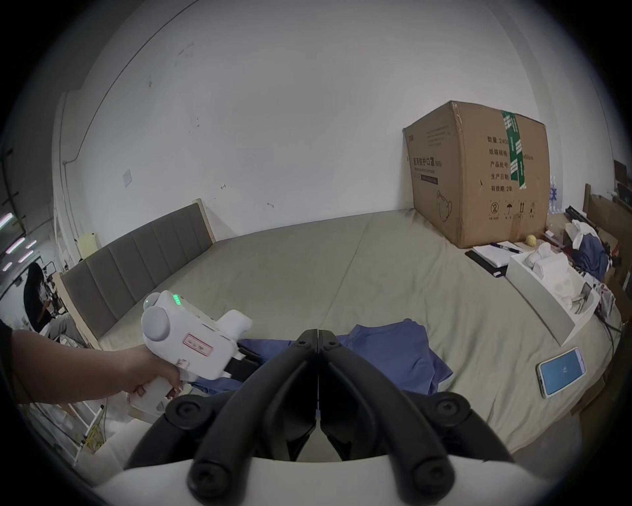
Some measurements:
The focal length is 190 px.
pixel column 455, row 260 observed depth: 18.8 in
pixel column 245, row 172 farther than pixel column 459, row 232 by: 24.6 in
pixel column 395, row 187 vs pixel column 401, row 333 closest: pixel column 401, row 333
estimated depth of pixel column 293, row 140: 40.2 in
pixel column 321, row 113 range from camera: 36.1 in
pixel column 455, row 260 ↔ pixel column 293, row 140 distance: 42.0 in
